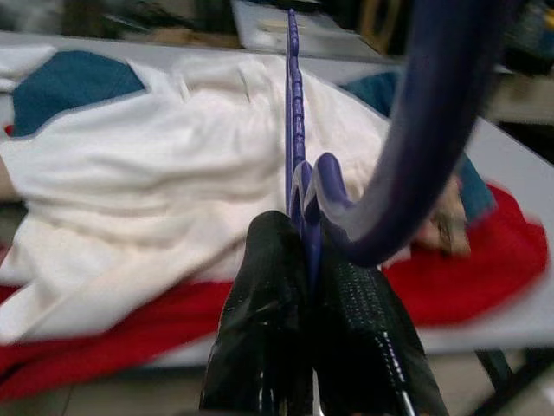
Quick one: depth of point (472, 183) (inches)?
The range from the camera to point (472, 183) is 12.7in.
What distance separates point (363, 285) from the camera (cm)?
Seen from the camera, point (363, 285) lies at a depth of 6.2cm.
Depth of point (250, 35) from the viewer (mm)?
Along the camera's viewing axis, point (250, 35) is 870mm out.
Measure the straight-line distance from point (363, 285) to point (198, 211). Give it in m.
The direct distance between point (363, 285) and point (198, 211) works out to 0.201m.
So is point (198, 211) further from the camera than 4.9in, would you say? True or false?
True
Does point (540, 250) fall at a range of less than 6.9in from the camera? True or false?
False
